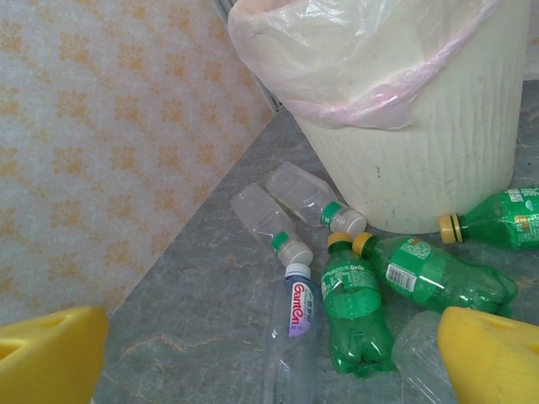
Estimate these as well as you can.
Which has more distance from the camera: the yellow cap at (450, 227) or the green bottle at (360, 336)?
The yellow cap.
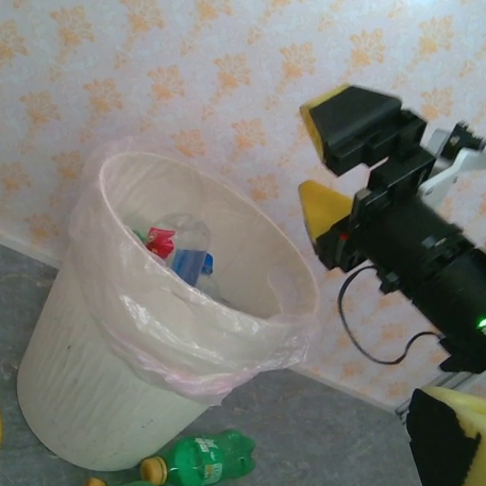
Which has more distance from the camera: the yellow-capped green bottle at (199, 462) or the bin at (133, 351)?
The yellow-capped green bottle.
